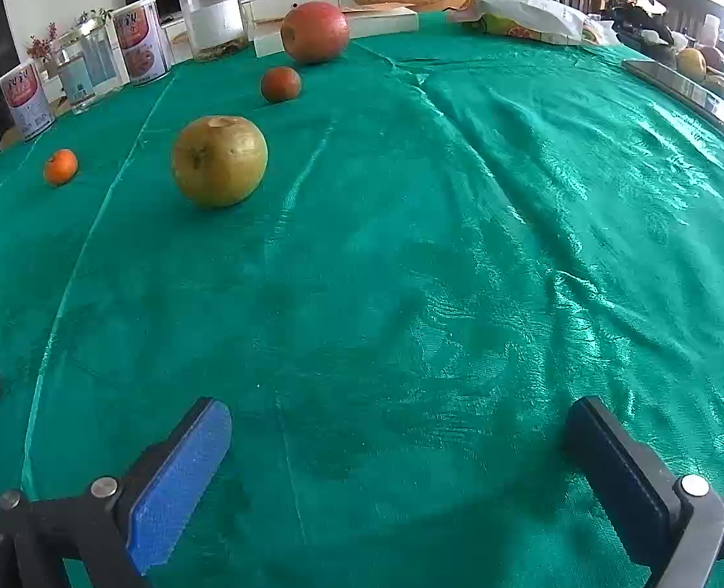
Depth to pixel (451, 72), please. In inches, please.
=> From the viewpoint of this photo, pixel (451, 72) is 11.8 inches away.
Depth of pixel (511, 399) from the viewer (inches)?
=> Measured from the camera, pixel (511, 399) is 4.5 inches away.
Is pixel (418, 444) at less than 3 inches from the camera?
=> Nope
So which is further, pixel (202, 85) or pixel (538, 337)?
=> Of the pair pixel (202, 85) and pixel (538, 337), the one farther out is pixel (202, 85).
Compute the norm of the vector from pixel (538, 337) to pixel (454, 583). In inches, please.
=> The distance of pixel (538, 337) from pixel (454, 583) is about 3.3 inches.
